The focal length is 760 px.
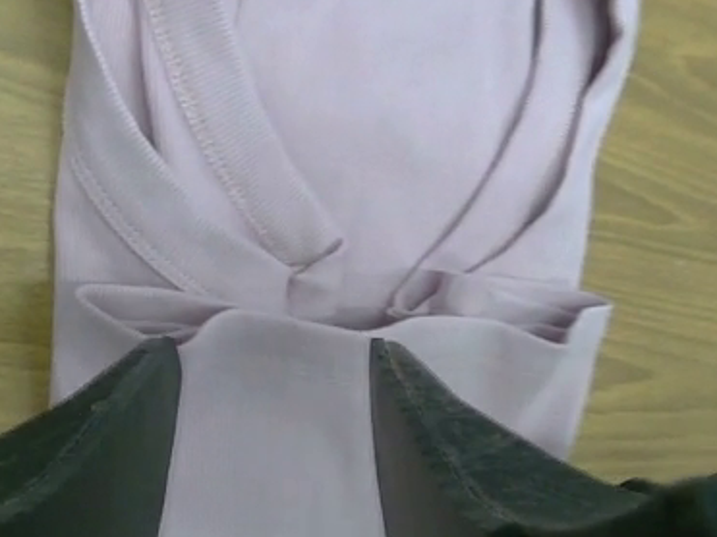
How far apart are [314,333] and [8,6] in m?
0.131

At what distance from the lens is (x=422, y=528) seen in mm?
91

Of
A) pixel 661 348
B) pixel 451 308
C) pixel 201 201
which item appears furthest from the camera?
pixel 661 348

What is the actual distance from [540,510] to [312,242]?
0.634ft

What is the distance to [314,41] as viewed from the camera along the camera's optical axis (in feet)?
0.837

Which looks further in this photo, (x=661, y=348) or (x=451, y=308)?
(x=661, y=348)

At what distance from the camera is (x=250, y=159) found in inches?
9.62

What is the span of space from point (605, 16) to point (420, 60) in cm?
9.4

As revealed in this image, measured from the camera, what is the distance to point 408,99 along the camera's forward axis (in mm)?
277

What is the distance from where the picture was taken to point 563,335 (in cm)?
29.8

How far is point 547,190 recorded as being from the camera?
1.028 feet

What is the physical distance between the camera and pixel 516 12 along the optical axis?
301mm

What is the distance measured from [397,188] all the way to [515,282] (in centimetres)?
5.9

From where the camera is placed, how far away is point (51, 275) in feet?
0.703

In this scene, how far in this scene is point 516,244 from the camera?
29.7cm

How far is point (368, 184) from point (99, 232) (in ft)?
0.317

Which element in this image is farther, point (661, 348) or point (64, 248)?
point (661, 348)

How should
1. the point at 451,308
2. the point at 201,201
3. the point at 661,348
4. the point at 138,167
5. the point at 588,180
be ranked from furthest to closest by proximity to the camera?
the point at 661,348 > the point at 588,180 > the point at 451,308 > the point at 201,201 > the point at 138,167

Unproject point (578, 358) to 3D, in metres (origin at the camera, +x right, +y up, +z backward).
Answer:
(0.086, -0.035, -0.304)

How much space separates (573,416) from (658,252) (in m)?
0.091

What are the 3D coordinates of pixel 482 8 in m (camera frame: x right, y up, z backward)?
(0.047, 0.099, -0.292)

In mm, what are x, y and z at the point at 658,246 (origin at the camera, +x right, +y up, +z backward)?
(136, 10, -353)
